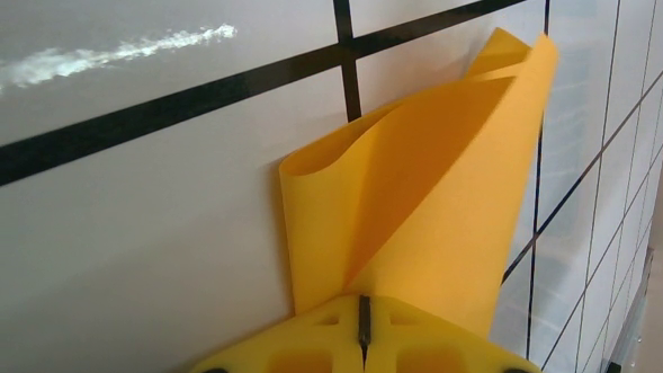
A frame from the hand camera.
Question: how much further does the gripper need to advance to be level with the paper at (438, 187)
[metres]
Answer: around 0.009 m

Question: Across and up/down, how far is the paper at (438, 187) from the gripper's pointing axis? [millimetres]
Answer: right 15 mm, up 27 mm

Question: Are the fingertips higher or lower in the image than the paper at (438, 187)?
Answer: lower

